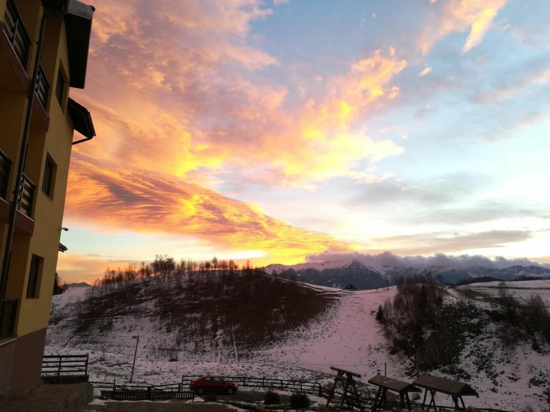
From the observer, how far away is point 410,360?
162 feet

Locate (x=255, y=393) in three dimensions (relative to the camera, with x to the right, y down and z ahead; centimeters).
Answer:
(-168, 1619, 2989)

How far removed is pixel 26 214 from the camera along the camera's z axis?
1153 cm

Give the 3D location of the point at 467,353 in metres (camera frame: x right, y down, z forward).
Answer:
(25.87, 19.84, 46.50)

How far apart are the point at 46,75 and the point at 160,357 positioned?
5468 cm

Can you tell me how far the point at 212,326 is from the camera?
2837 inches

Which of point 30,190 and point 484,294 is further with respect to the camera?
point 484,294

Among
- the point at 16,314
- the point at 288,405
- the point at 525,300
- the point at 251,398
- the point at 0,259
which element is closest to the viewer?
the point at 0,259

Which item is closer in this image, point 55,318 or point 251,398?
point 251,398

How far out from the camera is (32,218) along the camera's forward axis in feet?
38.2

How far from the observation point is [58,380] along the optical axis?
16750mm

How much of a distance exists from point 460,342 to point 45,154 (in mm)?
54852

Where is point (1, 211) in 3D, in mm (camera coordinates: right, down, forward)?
(-7164, 138, 9062)

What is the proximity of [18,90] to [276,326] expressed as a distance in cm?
6784

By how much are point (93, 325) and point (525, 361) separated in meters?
76.0

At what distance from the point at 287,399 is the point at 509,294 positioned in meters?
55.4

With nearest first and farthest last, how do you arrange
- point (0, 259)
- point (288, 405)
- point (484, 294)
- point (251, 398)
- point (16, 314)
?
point (0, 259) → point (16, 314) → point (288, 405) → point (251, 398) → point (484, 294)

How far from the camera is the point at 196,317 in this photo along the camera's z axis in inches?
3017

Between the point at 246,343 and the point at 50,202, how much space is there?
56.1 m

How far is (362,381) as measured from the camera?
4516cm

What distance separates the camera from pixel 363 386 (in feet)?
127

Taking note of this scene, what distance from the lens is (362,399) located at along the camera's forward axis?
28.2 meters

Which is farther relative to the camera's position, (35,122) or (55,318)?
(55,318)
